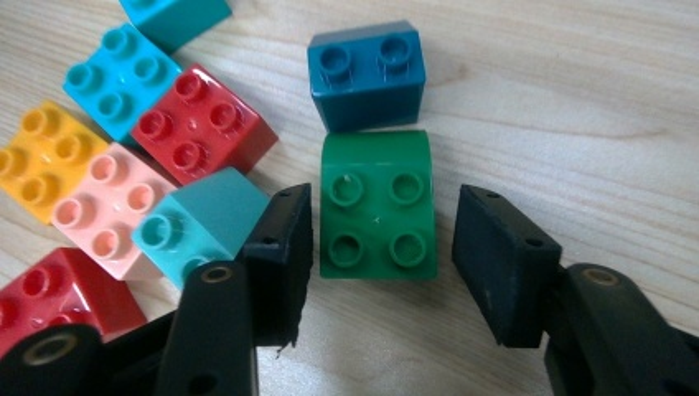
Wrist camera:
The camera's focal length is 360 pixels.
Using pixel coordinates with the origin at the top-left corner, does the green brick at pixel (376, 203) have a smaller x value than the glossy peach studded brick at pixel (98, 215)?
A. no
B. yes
A. no
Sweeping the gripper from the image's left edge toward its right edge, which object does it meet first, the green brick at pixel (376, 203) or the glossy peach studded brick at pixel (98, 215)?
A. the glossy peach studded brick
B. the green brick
A. the glossy peach studded brick
